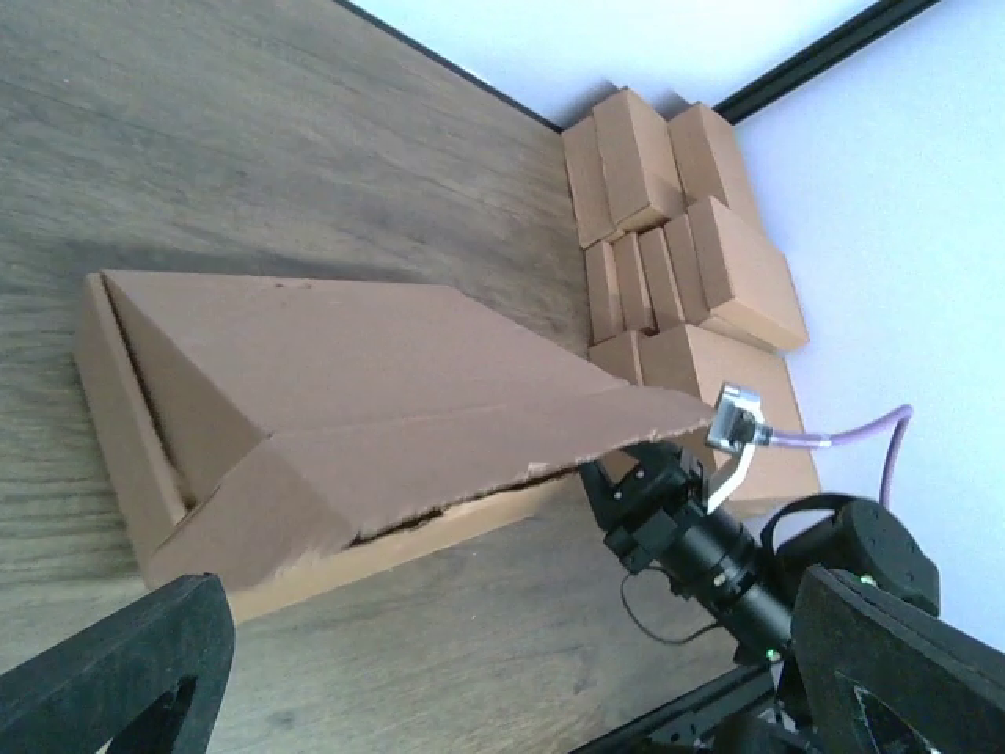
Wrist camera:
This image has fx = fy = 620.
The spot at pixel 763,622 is 21.0 cm above the table.
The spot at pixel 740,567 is 20.8 cm above the table.
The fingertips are 31.8 cm off the table.
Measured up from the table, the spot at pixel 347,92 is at 0.0 cm.
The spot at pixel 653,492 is 18.1 cm above the table.
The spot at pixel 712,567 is 19.6 cm above the table.
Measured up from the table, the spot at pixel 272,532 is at 20.2 cm.
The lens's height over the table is 39.0 cm.
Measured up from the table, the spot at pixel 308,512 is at 21.8 cm.
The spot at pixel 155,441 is 9.9 cm above the table.
